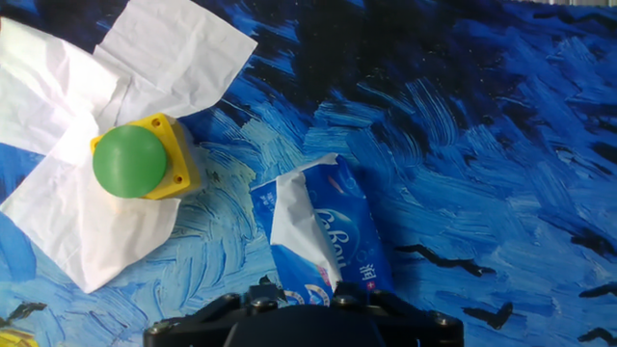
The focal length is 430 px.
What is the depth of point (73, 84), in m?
0.441
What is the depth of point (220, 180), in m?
0.433
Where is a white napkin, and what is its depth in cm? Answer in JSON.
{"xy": [170, 43], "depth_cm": 44.4}
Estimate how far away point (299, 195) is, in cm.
36.7
